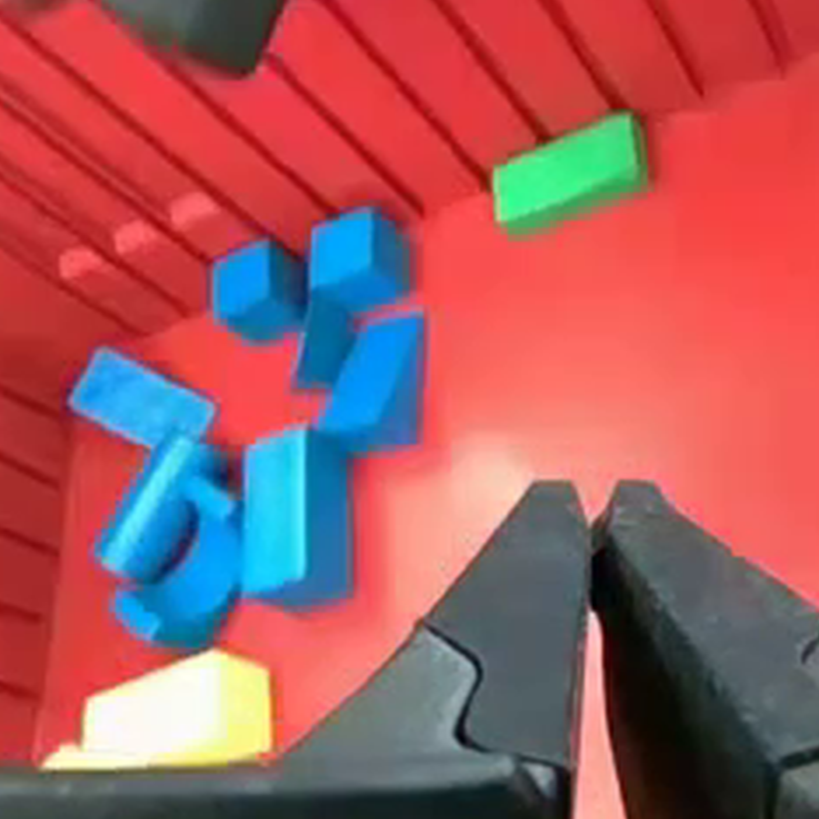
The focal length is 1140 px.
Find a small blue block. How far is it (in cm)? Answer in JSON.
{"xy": [362, 274], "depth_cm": 37.2}
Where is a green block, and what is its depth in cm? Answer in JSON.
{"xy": [582, 169], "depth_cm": 35.6}
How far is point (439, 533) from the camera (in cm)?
33.6
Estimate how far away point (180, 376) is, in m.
0.421
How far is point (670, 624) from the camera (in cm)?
7.6
